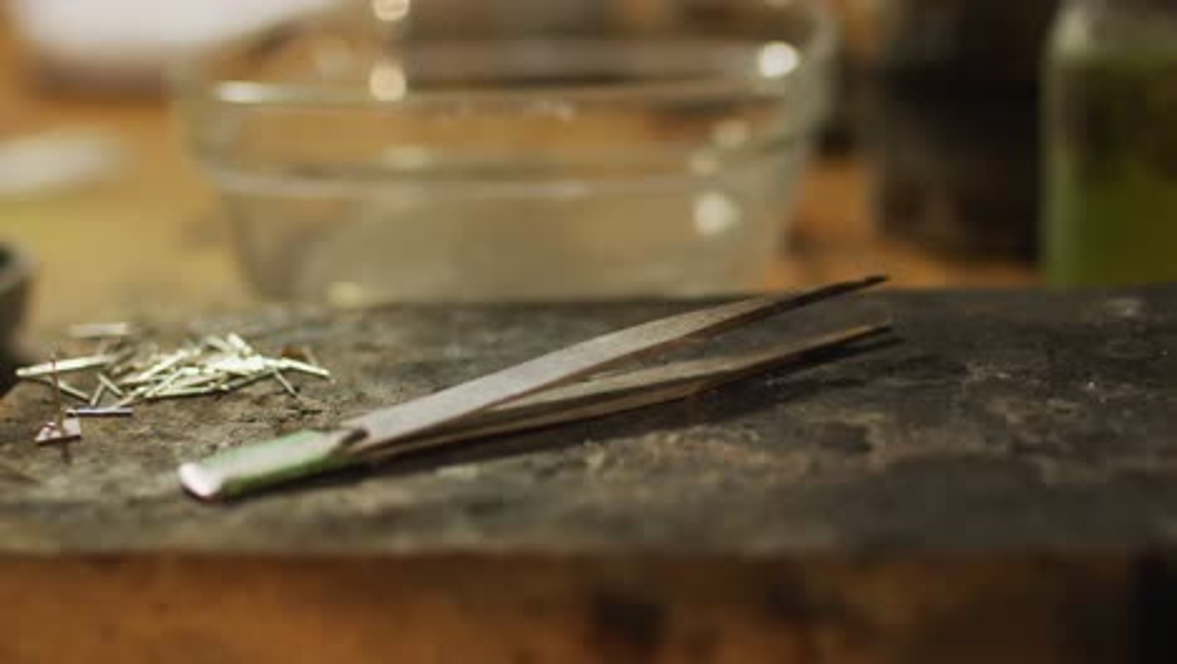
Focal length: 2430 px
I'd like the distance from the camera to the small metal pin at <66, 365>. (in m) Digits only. 0.474
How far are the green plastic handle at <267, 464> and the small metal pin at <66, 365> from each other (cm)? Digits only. 8.3
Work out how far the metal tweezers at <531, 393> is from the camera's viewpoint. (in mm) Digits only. 424
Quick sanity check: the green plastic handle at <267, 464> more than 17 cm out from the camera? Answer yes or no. yes
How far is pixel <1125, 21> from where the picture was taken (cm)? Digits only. 60.8
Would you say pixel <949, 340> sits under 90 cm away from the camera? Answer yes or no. yes
